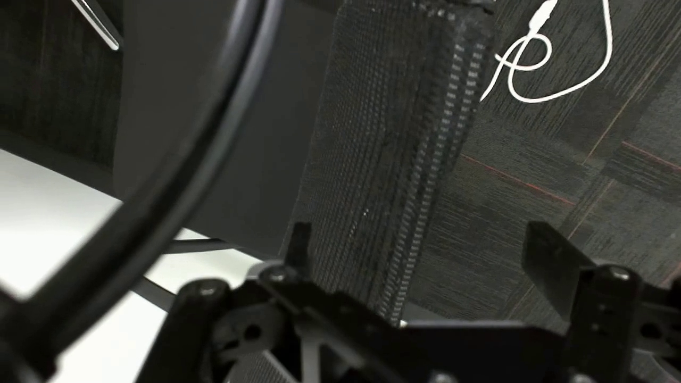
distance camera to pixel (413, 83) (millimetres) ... 151
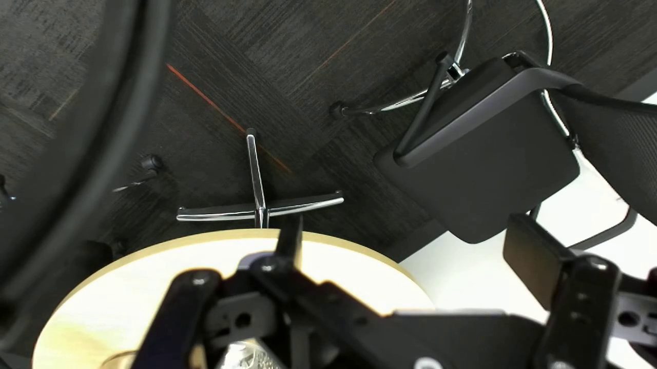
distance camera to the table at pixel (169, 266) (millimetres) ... 666
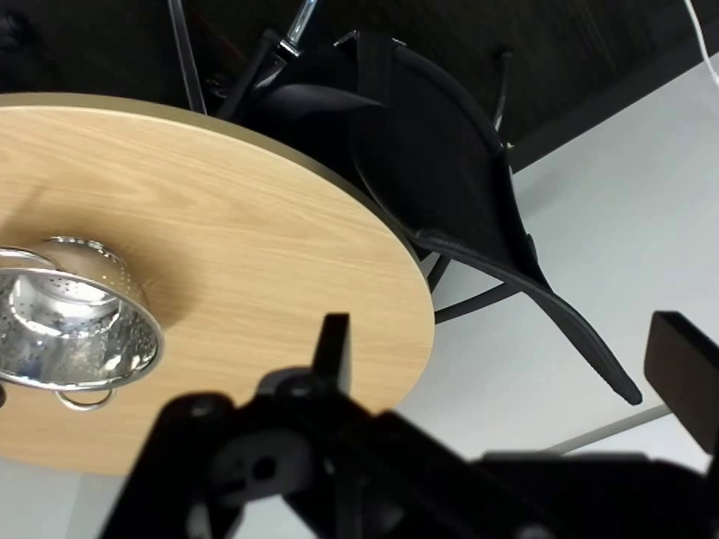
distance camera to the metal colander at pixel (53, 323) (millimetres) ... 702
